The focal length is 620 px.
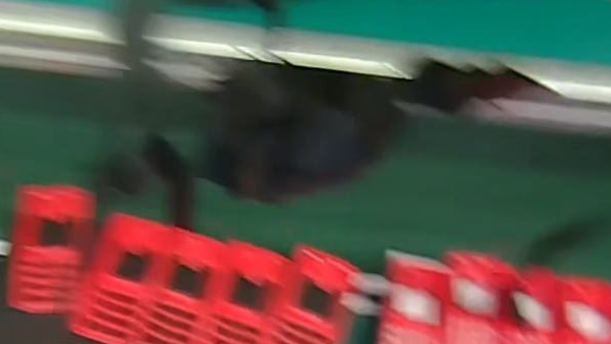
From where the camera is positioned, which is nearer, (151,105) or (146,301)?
(151,105)

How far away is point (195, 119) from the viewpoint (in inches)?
13.88

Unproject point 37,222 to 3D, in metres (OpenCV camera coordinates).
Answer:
(-0.270, 0.051, 0.596)

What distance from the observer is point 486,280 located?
2.378 ft

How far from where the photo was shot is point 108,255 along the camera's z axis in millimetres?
591

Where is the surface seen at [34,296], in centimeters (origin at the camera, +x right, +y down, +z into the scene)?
(-25.9, 11.9, 56.2)

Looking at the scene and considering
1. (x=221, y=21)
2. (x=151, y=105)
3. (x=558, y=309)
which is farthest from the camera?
(x=558, y=309)

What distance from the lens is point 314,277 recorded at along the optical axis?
62.8 cm

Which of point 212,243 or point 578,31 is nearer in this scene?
point 578,31

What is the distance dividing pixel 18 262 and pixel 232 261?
0.210m

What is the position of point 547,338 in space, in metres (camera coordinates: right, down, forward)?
(0.263, 0.185, 0.727)

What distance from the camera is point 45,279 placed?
1.874 ft

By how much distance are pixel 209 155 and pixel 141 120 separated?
4.5 centimetres

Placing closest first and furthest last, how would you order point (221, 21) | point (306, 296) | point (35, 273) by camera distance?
point (221, 21) → point (35, 273) → point (306, 296)

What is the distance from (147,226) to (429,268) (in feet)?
1.072

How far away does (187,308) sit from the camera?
1.945 ft

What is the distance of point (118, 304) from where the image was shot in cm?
57.7

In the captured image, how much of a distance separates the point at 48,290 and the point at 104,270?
56 millimetres

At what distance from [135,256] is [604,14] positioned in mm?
433

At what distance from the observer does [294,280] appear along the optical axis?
0.627m

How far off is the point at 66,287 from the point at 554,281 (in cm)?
56.7

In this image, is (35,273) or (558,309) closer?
(35,273)

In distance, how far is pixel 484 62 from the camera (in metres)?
0.321
